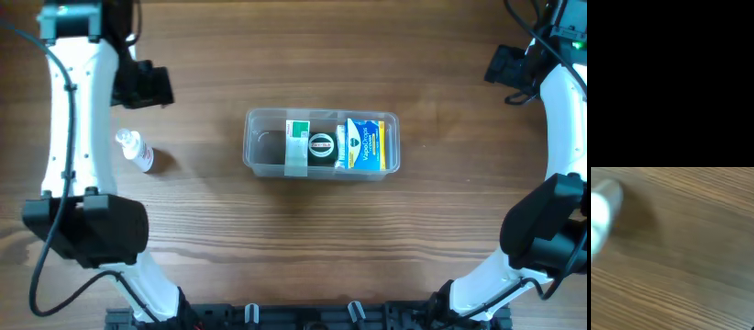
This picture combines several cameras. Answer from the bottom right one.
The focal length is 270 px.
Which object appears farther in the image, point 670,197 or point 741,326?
point 741,326

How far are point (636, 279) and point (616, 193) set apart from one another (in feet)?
0.372

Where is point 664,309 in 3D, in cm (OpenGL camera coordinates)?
(-1.2, -7.8, -34.7)

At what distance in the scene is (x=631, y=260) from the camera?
12.64 inches

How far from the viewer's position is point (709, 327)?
357mm

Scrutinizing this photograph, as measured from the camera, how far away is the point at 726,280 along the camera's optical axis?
1.090 ft

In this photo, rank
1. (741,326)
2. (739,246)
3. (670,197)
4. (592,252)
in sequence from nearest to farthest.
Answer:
(592,252) < (670,197) < (739,246) < (741,326)

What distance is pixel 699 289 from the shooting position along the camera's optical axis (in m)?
0.336

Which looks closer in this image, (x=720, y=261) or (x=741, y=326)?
(x=720, y=261)

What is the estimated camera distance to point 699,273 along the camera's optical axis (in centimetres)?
32.8

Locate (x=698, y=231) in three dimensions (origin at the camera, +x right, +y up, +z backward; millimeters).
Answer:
(27, 19, -309)

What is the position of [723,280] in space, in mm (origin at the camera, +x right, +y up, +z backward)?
(58, -38, -332)

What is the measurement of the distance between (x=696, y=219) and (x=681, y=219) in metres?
0.016

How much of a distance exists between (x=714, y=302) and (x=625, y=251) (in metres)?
0.125

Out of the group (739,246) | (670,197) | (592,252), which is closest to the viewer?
(592,252)

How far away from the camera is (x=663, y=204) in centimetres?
29.8

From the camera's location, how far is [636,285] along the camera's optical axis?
0.334 metres

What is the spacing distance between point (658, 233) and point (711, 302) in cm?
10.9

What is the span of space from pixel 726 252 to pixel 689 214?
6.1cm

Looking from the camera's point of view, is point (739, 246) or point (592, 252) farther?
point (739, 246)

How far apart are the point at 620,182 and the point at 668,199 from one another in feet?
0.182

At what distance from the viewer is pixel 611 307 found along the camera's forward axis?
34.6 centimetres

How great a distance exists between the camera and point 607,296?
339 mm
